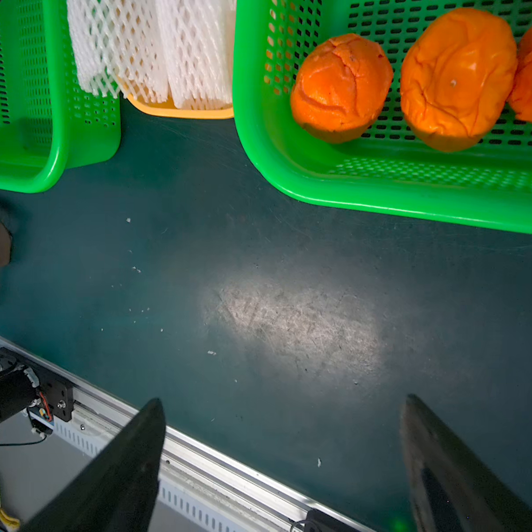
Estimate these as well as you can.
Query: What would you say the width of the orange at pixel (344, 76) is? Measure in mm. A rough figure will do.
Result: ~62 millimetres
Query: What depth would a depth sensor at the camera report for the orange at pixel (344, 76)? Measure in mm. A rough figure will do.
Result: ~195 millimetres
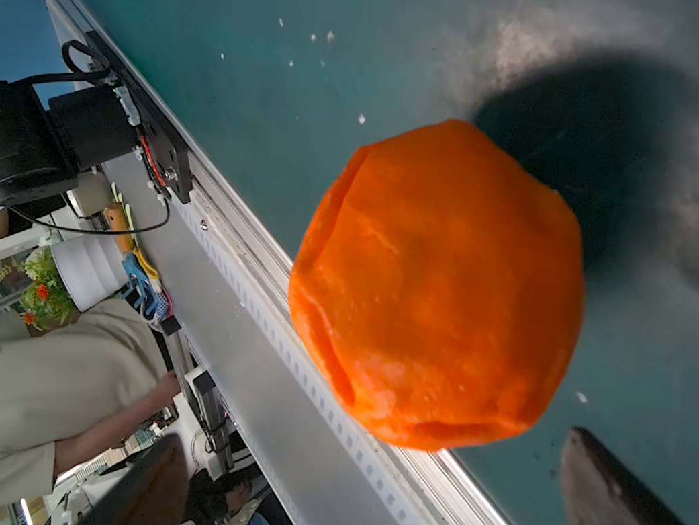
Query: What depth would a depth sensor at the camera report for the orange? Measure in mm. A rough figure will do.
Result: ~87 millimetres
